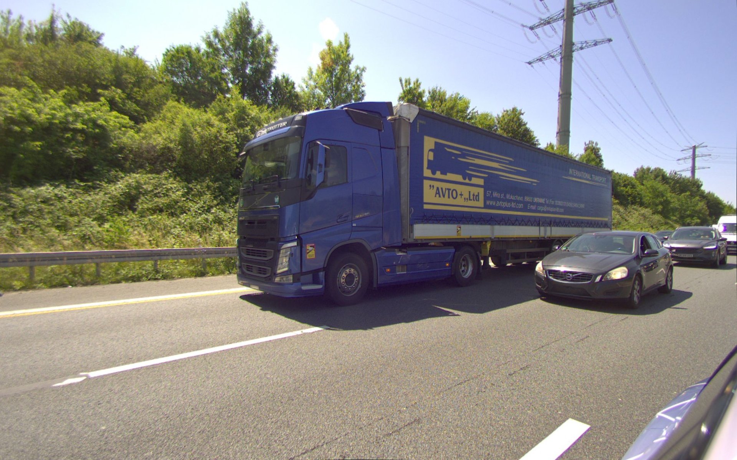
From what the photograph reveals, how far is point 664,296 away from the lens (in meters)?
8.35

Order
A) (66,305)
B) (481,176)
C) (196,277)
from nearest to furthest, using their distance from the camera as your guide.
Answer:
1. (66,305)
2. (481,176)
3. (196,277)

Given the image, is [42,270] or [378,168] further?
[42,270]

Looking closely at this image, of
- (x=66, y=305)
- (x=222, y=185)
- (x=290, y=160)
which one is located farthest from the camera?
(x=222, y=185)

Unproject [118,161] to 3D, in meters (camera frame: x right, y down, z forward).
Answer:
(-10.13, -2.54, 15.75)

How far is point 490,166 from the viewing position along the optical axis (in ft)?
33.7

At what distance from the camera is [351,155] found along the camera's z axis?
7401 millimetres

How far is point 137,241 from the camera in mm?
11750

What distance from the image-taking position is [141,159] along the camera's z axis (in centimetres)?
1597

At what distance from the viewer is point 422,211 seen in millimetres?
8458

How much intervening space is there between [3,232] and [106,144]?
5.37 metres

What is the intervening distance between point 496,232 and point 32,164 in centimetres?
1520

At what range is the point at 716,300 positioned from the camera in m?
7.90

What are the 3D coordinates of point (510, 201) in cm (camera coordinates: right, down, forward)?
(423, -66, 1098)

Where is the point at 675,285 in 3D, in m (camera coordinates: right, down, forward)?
(7.75, 1.43, 9.46)

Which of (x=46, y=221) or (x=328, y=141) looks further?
(x=46, y=221)

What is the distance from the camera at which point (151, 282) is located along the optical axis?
981cm

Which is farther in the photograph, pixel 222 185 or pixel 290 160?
pixel 222 185

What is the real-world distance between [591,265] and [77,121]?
17617 mm

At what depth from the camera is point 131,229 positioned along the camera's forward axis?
12.8 m

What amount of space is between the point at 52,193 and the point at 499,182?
1375 cm

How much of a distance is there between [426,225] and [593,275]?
10.9ft

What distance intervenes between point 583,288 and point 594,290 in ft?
0.61
